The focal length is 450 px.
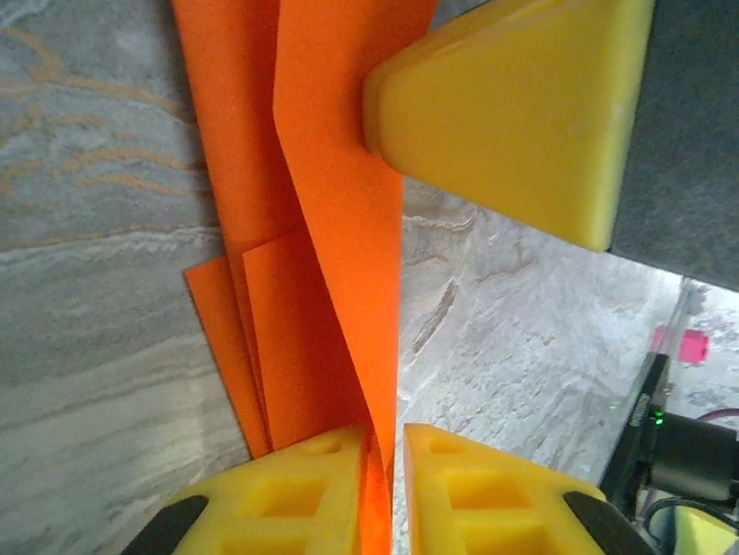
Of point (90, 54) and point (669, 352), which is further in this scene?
point (669, 352)

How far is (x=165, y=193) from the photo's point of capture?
0.064m

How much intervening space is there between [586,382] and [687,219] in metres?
0.205

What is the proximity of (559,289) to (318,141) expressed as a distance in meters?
0.150

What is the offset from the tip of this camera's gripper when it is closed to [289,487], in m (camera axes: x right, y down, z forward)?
(-0.015, -0.002, -0.022)

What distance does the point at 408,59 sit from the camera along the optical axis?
7.3 centimetres

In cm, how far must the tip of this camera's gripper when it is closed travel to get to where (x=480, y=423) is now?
6.8

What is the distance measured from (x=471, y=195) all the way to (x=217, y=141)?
39mm

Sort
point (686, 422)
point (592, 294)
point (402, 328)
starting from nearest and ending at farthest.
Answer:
point (402, 328)
point (592, 294)
point (686, 422)

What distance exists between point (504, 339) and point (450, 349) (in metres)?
0.036

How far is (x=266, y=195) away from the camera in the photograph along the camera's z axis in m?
0.072

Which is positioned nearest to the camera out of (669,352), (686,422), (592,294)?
(592,294)

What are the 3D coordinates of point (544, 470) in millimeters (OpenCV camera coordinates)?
(26, 30, 70)

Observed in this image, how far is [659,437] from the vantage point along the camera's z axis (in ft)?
1.145

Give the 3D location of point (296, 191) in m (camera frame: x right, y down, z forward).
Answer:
(-0.013, -0.014, 0.075)

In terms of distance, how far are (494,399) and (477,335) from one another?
0.098 feet

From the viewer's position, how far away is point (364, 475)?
0.082 metres

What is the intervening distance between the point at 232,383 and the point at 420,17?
7.9 cm

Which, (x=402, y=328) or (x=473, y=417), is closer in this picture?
(x=402, y=328)

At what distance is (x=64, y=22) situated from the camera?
52 mm

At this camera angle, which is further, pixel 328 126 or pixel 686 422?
pixel 686 422

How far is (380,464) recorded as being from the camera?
0.087 meters

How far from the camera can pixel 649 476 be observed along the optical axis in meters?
0.351

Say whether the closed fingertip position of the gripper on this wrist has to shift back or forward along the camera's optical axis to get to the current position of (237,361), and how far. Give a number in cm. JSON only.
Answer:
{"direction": "back", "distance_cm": 1.9}

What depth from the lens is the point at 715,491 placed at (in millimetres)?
322

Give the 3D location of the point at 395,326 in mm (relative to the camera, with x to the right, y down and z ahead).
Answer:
(4, 10, 97)

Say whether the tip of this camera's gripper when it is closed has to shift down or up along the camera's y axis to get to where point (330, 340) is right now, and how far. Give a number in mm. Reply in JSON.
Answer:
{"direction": "up", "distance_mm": 23}
